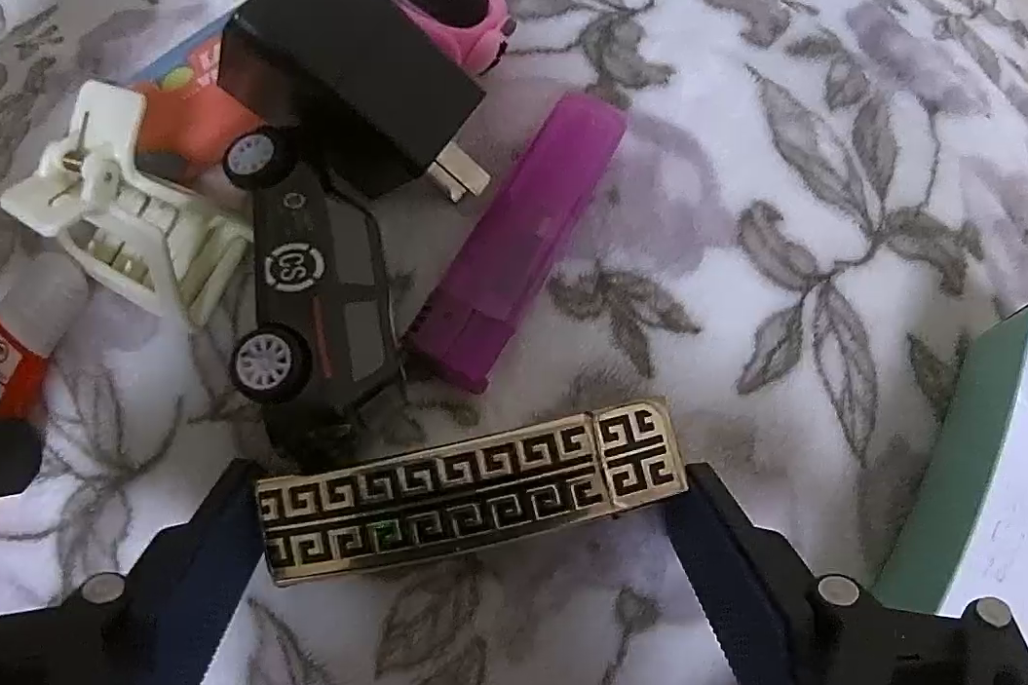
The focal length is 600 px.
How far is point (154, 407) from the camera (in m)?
0.125
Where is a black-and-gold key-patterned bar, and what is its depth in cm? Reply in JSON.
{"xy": [469, 499], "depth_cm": 10.2}
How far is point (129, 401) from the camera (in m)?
0.125
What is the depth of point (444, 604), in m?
0.108
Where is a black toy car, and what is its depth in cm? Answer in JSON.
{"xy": [318, 298], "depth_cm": 10.1}
